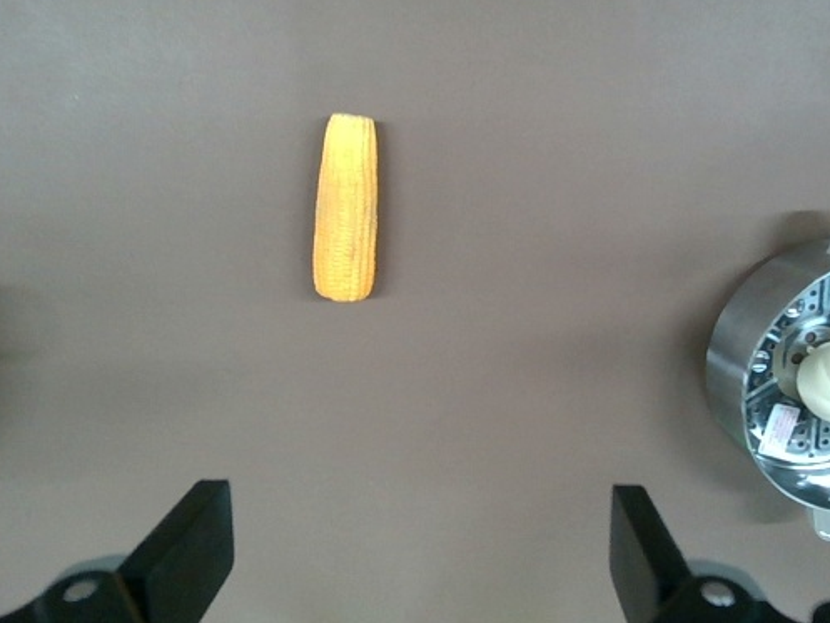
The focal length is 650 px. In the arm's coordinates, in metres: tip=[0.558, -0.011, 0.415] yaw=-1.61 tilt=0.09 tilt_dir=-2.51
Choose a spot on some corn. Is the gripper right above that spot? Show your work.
Corn: pixel (344, 216)
Where the gripper would land: (425, 244)
Error right in the picture ≈ -0.063 m
Error up in the picture ≈ 0.032 m
Picture right, in the arm's axes = (cos(yaw), sin(yaw)) = (cos(-1.61), sin(-1.61)) = (-0.039, -0.999)
Picture up, in the arm's axes = (-sin(yaw), cos(yaw)) = (0.999, -0.039)
Move = error right × picture right + error up × picture up = -0.063 × (-0.039, -0.999) + 0.032 × (0.999, -0.039) = (0.034, 0.062) m
Goal = tip + move = (0.558, -0.011) + (0.034, 0.062) = (0.592, 0.051) m
Distance to move = √(0.034² + 0.062²) = 0.071 m
Lined up (within 0.02 m)? 0.071 ≥ 0.02, so no
